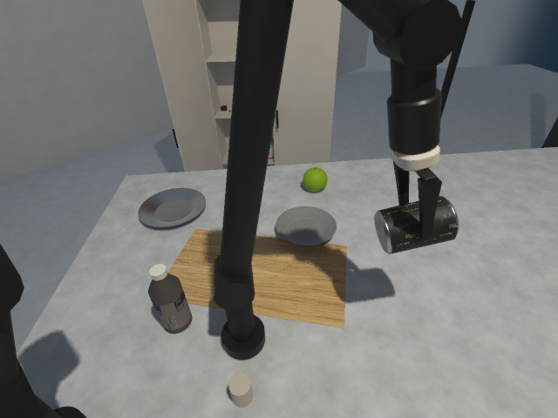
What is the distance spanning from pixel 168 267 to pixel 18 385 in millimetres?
426

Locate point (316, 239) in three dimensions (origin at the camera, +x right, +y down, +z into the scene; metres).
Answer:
(0.104, 0.084, 0.862)

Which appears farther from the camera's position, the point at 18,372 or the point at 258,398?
the point at 258,398

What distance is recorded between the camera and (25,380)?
0.396 m

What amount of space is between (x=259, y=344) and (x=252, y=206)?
323 millimetres

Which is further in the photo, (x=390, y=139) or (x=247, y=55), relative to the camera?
(x=390, y=139)

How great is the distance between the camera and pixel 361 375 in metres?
0.570

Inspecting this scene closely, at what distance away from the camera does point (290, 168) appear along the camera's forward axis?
1.190 meters

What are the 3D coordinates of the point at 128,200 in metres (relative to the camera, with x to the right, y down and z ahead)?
(-0.512, -0.028, 1.048)

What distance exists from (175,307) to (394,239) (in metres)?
0.429

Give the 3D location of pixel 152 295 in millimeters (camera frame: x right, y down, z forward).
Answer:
(-240, 164, 582)

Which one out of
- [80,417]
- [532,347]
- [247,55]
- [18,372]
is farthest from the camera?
[532,347]

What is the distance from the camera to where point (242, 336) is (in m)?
0.580

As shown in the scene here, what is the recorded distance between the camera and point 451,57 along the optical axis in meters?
2.349

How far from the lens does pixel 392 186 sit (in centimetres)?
106.7

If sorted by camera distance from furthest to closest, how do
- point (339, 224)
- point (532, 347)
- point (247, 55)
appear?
1. point (339, 224)
2. point (532, 347)
3. point (247, 55)

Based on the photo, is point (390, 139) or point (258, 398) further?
point (258, 398)

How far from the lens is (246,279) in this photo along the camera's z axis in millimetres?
486

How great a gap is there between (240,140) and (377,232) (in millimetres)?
304

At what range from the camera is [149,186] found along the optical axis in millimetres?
1115

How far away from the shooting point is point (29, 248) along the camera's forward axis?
1855mm

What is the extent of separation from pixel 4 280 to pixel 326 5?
1.603m

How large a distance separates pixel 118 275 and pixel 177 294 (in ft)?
0.923
